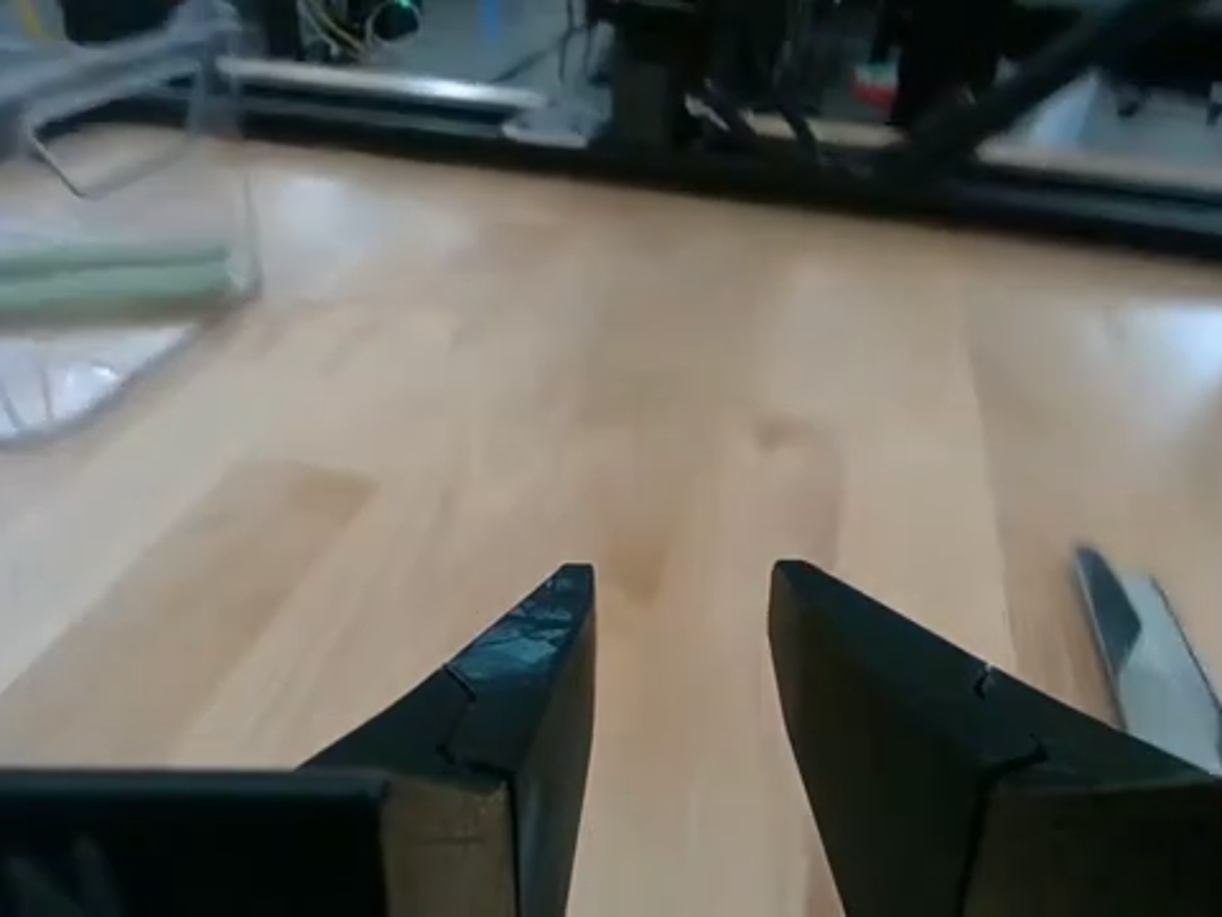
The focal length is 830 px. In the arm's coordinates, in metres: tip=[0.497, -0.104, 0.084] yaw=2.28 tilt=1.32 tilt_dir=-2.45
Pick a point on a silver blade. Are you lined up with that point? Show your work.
Silver blade: pixel (1172, 711)
Going straight down, the gripper lands: below the picture
Offset right in the picture ~ 0.134 m
Offset up in the picture ~ 0.051 m
Picture right, in the arm's axes = (cos(yaw), sin(yaw)) = (cos(2.28), sin(2.28)) = (-0.651, 0.759)
Picture up, in the arm's axes = (-sin(yaw), cos(yaw)) = (-0.759, -0.651)
Move = offset right * picture right + offset up * picture up = 0.134 * (-0.651, 0.759) + 0.051 * (-0.759, -0.651) = (-0.126, 0.069) m
Target = tip + move = (0.497, -0.104) + (-0.126, 0.069) = (0.371, -0.035) m
Length of the move = sqrt((-0.126)**2 + 0.069**2) = 0.144 m
Lined up (within 0.02 m)? 0.144 >= 0.02, so no
